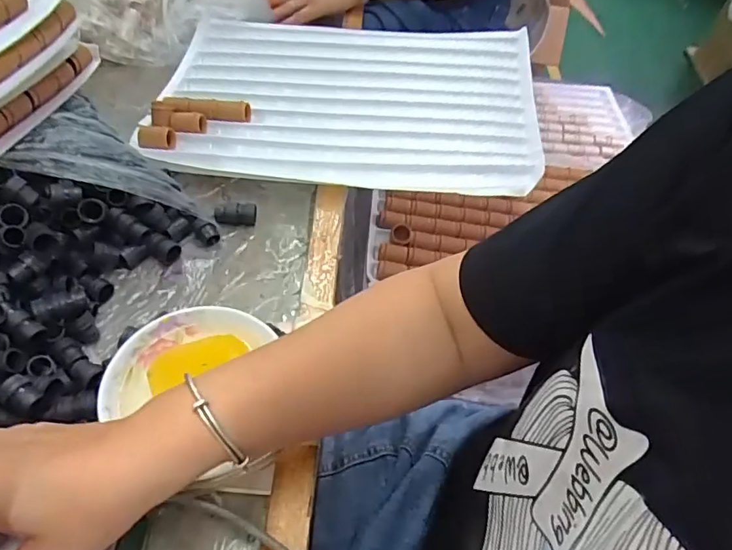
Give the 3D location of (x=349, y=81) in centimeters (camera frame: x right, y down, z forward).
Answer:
(-2.2, -24.4, 65.1)

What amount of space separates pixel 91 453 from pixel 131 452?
1.8cm

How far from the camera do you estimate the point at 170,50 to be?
2.234ft

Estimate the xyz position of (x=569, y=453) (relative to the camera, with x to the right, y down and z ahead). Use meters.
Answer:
(0.095, 0.083, 0.249)

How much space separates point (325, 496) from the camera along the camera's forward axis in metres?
0.436

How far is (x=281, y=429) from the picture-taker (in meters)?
0.297

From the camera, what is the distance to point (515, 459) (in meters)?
0.283

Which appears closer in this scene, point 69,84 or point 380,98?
point 69,84

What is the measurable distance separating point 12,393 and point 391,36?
61.3 centimetres

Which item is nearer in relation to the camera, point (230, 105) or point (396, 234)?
point (230, 105)

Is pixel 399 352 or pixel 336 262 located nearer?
pixel 399 352

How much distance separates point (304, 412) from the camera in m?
0.303

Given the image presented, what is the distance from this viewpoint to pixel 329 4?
805 mm

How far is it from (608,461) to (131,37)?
2.308 feet

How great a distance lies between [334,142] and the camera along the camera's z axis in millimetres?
573

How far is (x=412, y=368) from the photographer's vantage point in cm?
32.8

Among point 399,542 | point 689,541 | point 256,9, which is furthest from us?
point 256,9

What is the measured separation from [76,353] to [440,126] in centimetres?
42.5

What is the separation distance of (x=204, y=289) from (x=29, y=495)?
245 mm

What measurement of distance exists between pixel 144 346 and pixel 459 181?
33.1cm

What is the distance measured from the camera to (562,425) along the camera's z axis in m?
0.252

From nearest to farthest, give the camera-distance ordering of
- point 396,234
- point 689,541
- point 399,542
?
point 689,541 < point 399,542 < point 396,234

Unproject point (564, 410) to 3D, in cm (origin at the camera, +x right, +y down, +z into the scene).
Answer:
(9.4, 6.4, 25.1)
